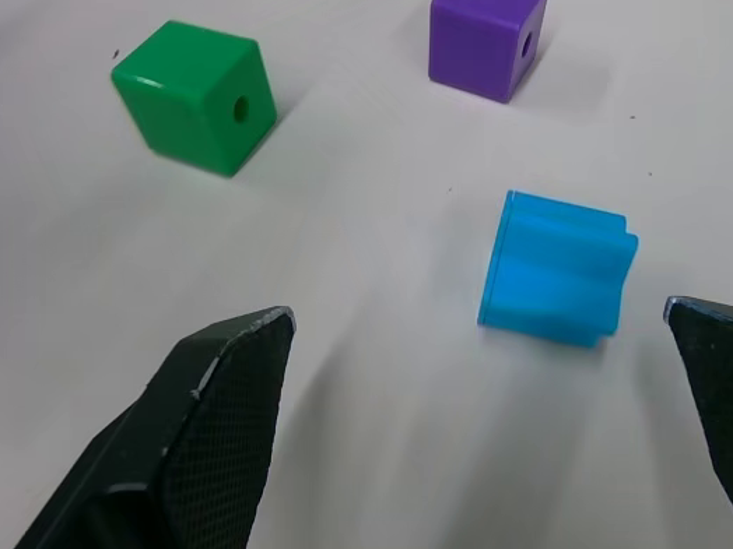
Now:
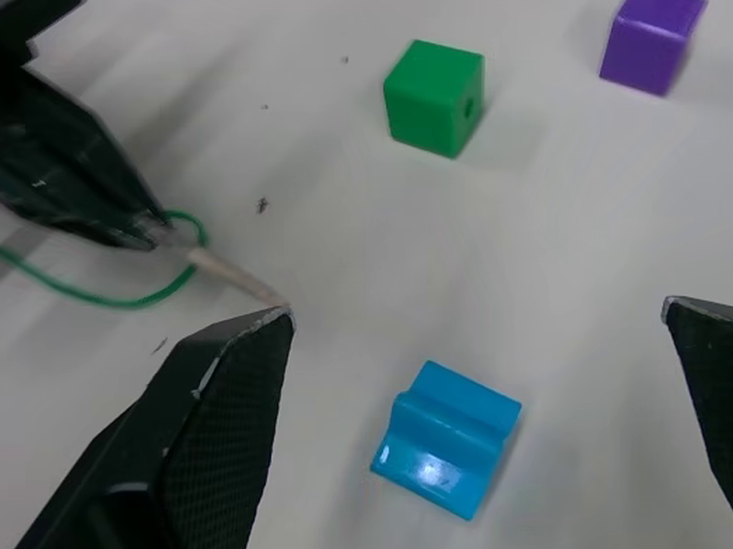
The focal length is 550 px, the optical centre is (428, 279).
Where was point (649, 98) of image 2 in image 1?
[489, 105]
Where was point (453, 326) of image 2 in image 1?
hidden
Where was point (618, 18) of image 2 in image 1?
[437, 2]
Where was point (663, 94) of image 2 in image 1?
[506, 100]
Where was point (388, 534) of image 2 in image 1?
out of view
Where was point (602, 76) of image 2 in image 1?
[433, 77]
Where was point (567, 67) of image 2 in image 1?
[393, 68]
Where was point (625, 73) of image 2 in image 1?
[458, 74]
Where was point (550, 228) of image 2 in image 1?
[342, 268]
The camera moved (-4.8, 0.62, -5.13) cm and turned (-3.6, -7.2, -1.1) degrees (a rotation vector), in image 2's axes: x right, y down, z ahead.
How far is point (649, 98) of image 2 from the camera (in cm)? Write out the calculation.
In image 1: (489, 105)
Lens distortion: small
With the camera's turn undone = (489, 105) rotated by (3.6, 7.2, 1.1) degrees = (566, 64)
Disparity in x = 566 − 649 = -83 px
Pixels from centre = 566 − 428 = 138 px
Depth = (focal length × move right − pixels from centre × move ahead) / disparity = (550 × (-4.8) − 138 × (-5.13)) / (-83) = (-2640 − (-707.94)) / (-83) = -1932.06 / (-83) = 23.3 cm
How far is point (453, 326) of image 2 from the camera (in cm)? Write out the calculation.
In image 1: hidden, so can't triangulate
Estimated depth ≈ 18.0 cm
